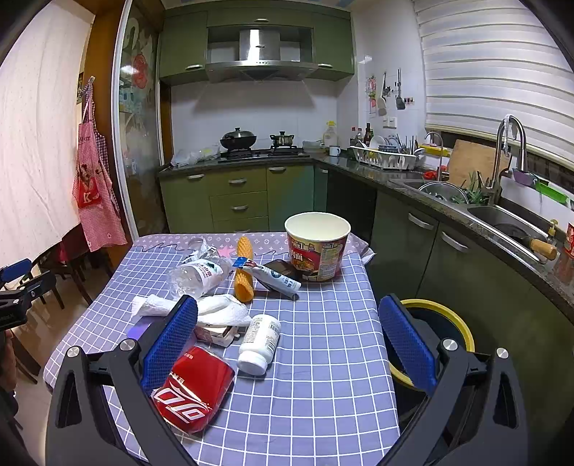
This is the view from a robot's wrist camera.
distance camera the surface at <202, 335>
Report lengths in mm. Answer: 298mm
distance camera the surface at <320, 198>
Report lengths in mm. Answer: 1727mm
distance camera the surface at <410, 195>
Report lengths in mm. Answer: 763mm
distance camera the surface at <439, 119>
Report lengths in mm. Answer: 1079mm
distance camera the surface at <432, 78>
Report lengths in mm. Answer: 991mm
